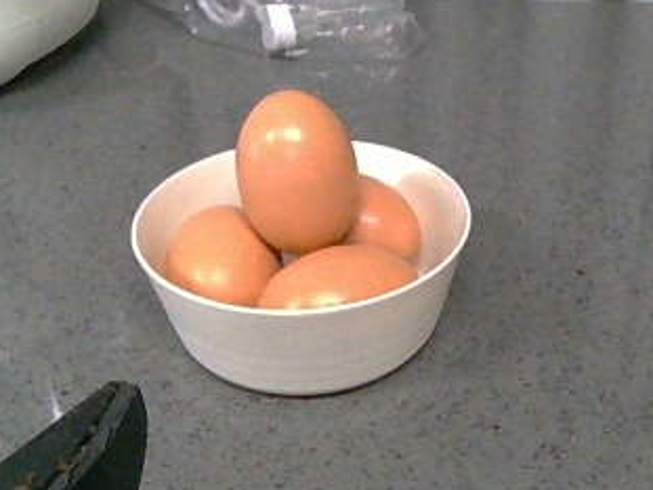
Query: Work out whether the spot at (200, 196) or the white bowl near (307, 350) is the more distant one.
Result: spot at (200, 196)
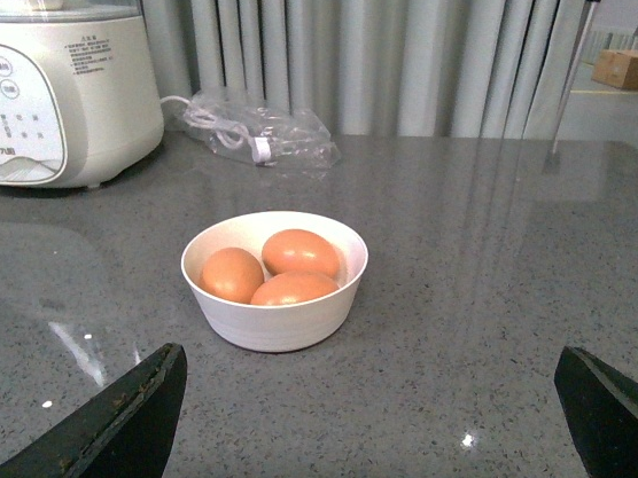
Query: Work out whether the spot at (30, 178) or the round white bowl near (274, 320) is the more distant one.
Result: spot at (30, 178)
